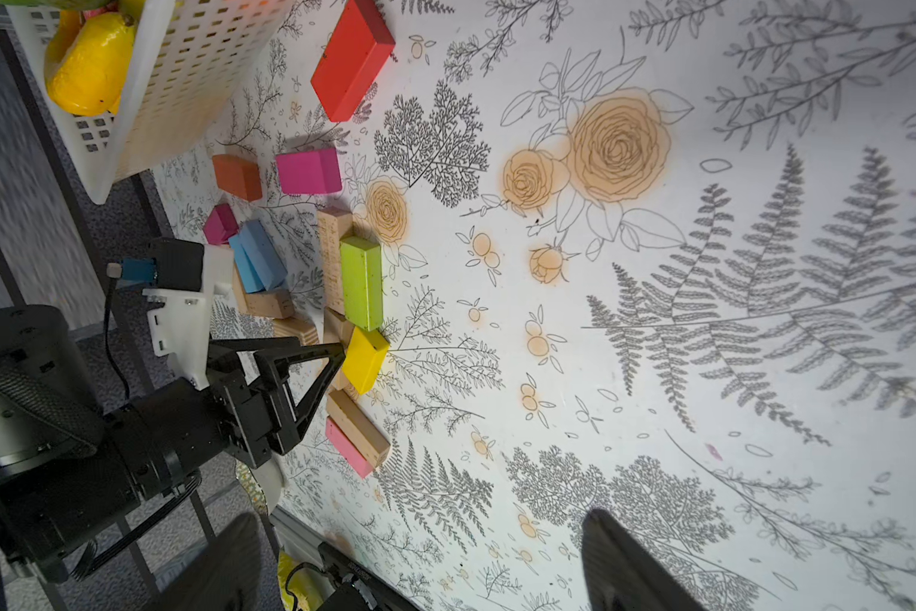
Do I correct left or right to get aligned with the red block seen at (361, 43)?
Left, no doubt.
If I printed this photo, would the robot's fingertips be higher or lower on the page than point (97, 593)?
The robot's fingertips are higher in the photo.
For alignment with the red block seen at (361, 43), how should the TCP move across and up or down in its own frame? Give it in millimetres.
It's 33 millimetres to the left and 109 millimetres up.
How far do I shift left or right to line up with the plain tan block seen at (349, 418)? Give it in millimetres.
It's 65 millimetres to the left.
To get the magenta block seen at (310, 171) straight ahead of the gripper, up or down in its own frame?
The gripper should go up.
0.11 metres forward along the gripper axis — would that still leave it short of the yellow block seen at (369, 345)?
yep
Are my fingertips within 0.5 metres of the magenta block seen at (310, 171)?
yep
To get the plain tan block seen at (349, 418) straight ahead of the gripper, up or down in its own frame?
It's down.
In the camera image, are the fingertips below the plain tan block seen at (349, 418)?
Yep.
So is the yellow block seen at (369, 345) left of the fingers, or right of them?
Left for the yellow block seen at (369, 345).
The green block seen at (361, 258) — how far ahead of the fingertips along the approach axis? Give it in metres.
Approx. 0.202 metres.
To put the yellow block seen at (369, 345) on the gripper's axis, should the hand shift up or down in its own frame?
You'd move down.
